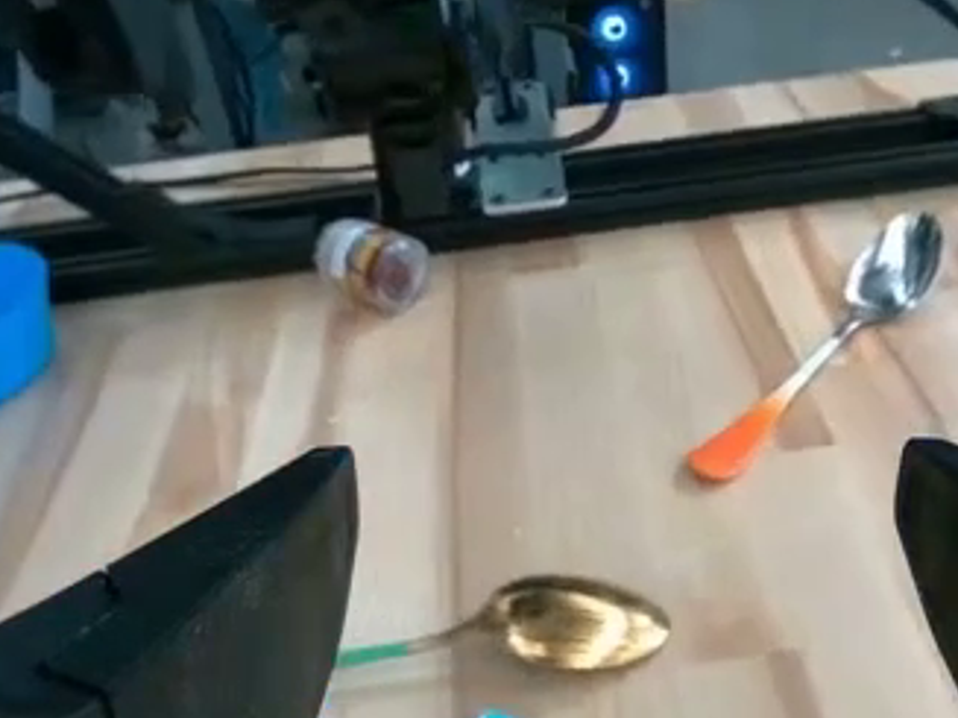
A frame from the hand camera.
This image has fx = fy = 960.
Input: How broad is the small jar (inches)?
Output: A grasp on the small jar requires a jaw opening of about 1.6 inches.
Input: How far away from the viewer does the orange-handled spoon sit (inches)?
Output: The distance between the lens and the orange-handled spoon is 18.6 inches.
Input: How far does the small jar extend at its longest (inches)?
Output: Along its longest axis, the small jar measures 2.5 inches.
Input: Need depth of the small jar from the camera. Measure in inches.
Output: The photo places the small jar at a depth of 20.1 inches.
